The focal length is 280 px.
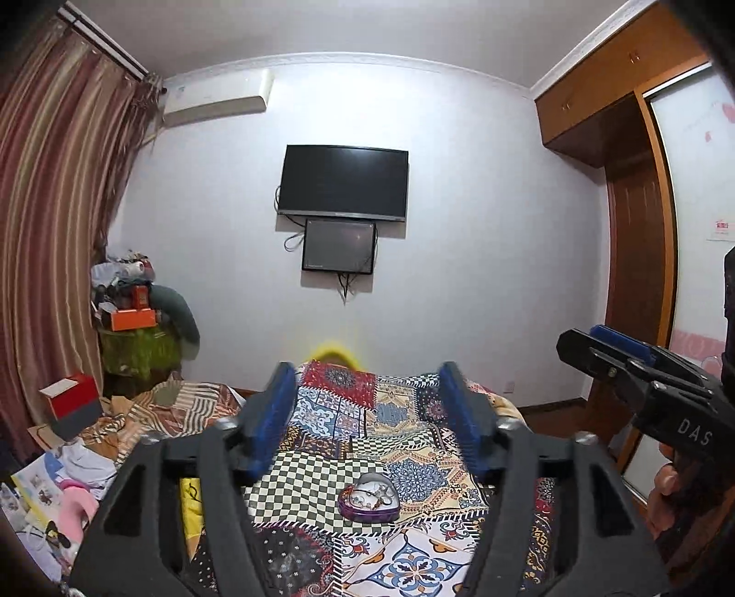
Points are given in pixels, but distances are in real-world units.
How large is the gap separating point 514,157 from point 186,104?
234.8cm

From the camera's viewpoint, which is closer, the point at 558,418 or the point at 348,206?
the point at 348,206

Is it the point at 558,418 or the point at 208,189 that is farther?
the point at 558,418

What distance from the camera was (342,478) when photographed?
435mm

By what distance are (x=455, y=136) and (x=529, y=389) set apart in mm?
1870

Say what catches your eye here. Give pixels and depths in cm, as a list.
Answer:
- purple heart-shaped tin (369, 502): 36.9 cm
- television (343, 183): 150.4 cm

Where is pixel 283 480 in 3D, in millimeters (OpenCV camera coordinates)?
(-146, 317, 396)

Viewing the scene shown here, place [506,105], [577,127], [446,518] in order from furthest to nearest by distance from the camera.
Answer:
[506,105] > [577,127] > [446,518]

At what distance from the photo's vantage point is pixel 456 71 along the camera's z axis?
60.17 inches

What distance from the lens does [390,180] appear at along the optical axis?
59.72 inches

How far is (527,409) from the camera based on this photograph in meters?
1.782

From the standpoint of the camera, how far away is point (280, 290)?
5.287 ft

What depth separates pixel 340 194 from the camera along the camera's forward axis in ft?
4.946

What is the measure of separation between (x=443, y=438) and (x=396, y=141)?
1.616m

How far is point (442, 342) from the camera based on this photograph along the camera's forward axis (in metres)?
1.693

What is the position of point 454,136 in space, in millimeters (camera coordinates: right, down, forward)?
(562, -1044, 1577)

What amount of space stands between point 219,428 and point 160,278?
2.005m

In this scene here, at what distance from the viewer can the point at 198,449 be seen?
0.071 meters
